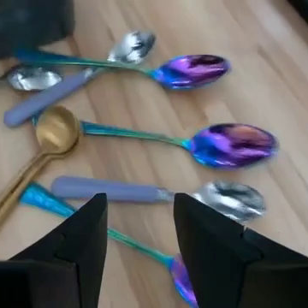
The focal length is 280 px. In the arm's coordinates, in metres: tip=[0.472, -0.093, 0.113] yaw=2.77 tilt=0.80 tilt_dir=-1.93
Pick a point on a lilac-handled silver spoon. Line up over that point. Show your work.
Lilac-handled silver spoon: pixel (229, 197)
Where the gripper would land: (135, 243)
Offset right in the image: about 0.075 m
Offset up in the image: about 0.034 m
Image right, in the arm's axes = (cos(yaw), sin(yaw)) = (cos(2.77), sin(2.77)) = (-0.932, 0.363)
Image up, in the arm's axes = (-sin(yaw), cos(yaw)) = (-0.363, -0.932)
Move = offset right * image right + offset up * image up = 0.075 * (-0.932, 0.363) + 0.034 * (-0.363, -0.932) = (-0.082, -0.004) m
Goal = tip + move = (0.472, -0.093) + (-0.082, -0.004) = (0.390, -0.097) m
Length of the move = sqrt((-0.082)^2 + (-0.004)^2) = 0.082 m
Lined up to begin with (within 0.02 m)? 0.082 >= 0.02, so no
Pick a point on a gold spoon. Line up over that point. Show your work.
Gold spoon: pixel (55, 133)
Where the gripper would land: (135, 243)
Offset right in the image: about -0.071 m
Offset up in the image: about 0.095 m
Image right, in the arm's axes = (cos(yaw), sin(yaw)) = (cos(2.77), sin(2.77)) = (-0.932, 0.363)
Image up, in the arm's axes = (-sin(yaw), cos(yaw)) = (-0.363, -0.932)
Move = offset right * image right + offset up * image up = -0.071 * (-0.932, 0.363) + 0.095 * (-0.363, -0.932) = (0.032, -0.114) m
Goal = tip + move = (0.472, -0.093) + (0.032, -0.114) = (0.504, -0.207) m
Length of the move = sqrt(0.032^2 + (-0.114)^2) = 0.118 m
Lined up to begin with (within 0.02 m)? 0.118 >= 0.02, so no
